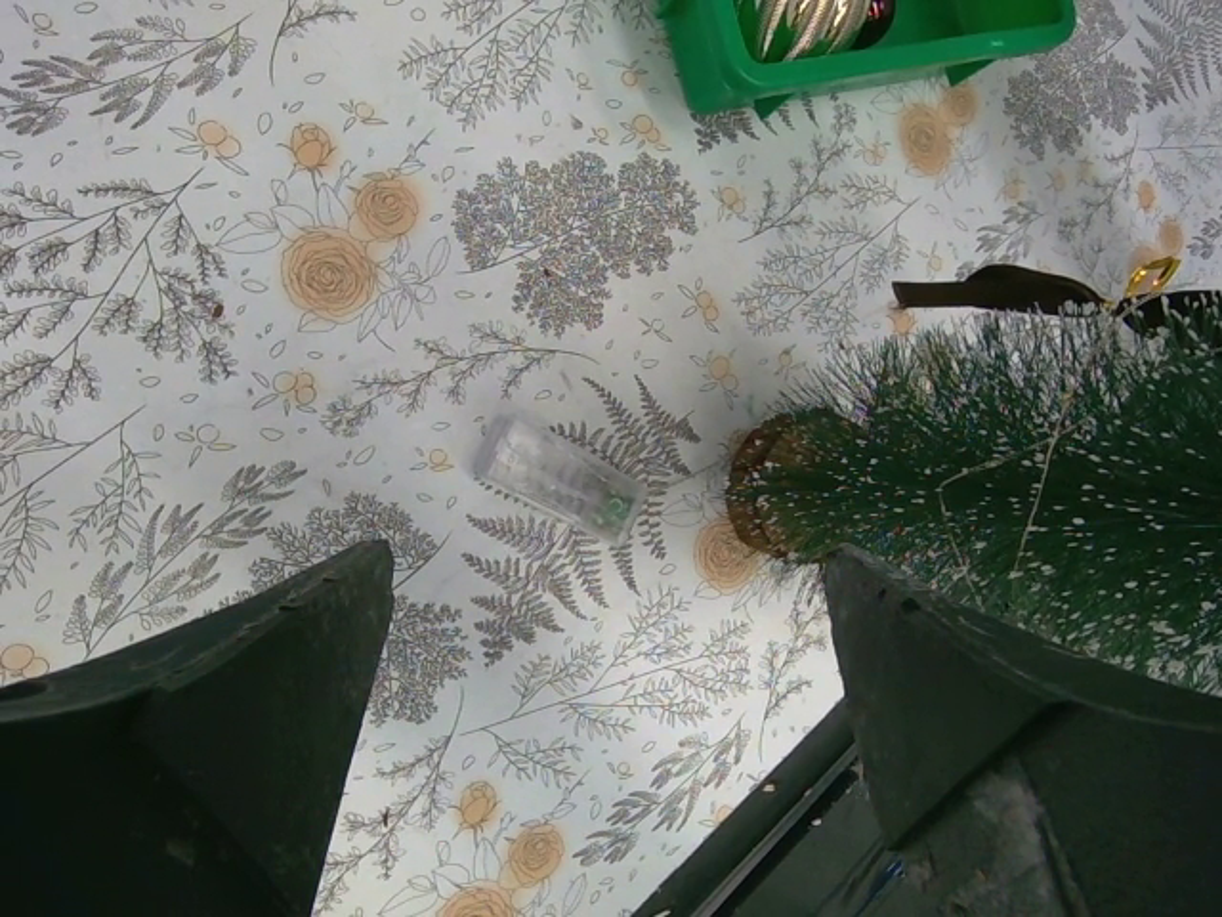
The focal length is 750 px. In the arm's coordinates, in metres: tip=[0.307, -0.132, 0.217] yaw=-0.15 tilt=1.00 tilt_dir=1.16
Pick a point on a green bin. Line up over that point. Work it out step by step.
Green bin: at (961, 48)
Where the gripper would land: (437, 540)
Error right in the picture ≈ 0.254 m
Error up in the picture ≈ 0.261 m
Picture right, in the arm's axes = (cos(yaw), sin(yaw)) = (cos(-0.15), sin(-0.15)) = (0.989, -0.149)
Picture up, in the arm's axes = (-sin(yaw), cos(yaw)) = (0.149, 0.989)
Move = error right × picture right + error up × picture up = 0.254 × (0.989, -0.149) + 0.261 × (0.149, 0.989) = (0.290, 0.220) m
Target = tip + move = (0.307, -0.132) + (0.290, 0.220) = (0.597, 0.088) m
Distance to move = √(0.290² + 0.220²) = 0.364 m
Lined up already (within 0.02 m)? 0.364 ≥ 0.02, so no
